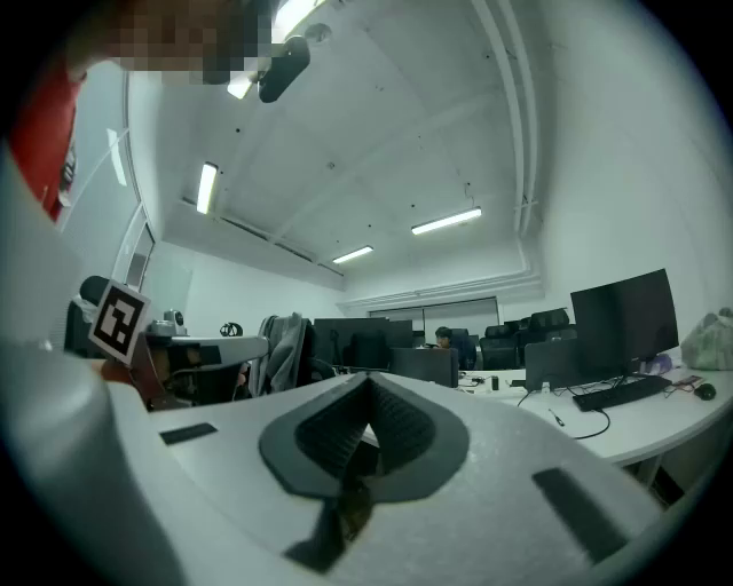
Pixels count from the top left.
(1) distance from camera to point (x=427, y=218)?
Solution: Looks like 10.8 ft.
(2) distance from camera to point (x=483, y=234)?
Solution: Looks like 10.9 ft.
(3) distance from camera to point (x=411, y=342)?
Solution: Looks like 4.2 ft.
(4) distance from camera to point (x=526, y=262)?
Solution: Looks like 7.9 ft.
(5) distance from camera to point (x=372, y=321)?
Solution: Looks like 3.9 ft.
